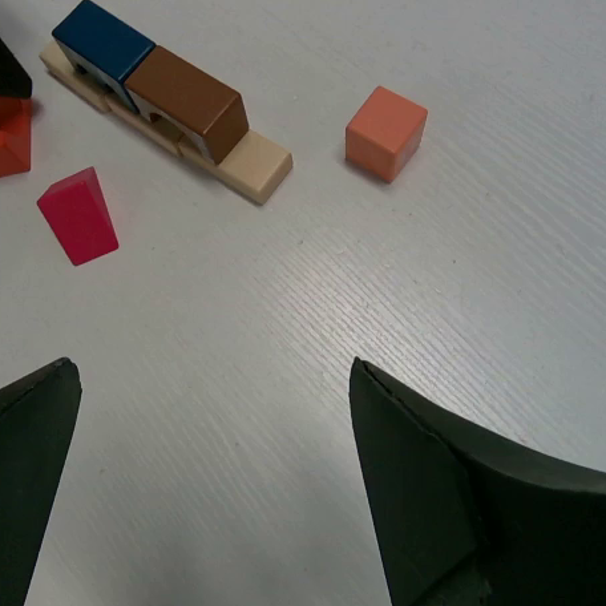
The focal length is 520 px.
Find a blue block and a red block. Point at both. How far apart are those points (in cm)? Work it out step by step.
Blue block: pixel (104, 47), depth ~ 28.2 cm
Red block: pixel (73, 207), depth ~ 28.5 cm
Difference in the image plane ~ 8.9 cm
Depth difference = 28.5 - 28.2 = 0.3 cm
Total distance = sqrt(difference in the image plane**2 + depth difference**2) = sqrt(8.9**2 + 0.3**2) = 8.9 cm
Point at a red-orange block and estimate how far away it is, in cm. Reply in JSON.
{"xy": [384, 133], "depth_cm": 25.5}
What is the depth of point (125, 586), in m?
0.251
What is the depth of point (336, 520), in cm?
24.1
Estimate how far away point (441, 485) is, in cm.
8.5
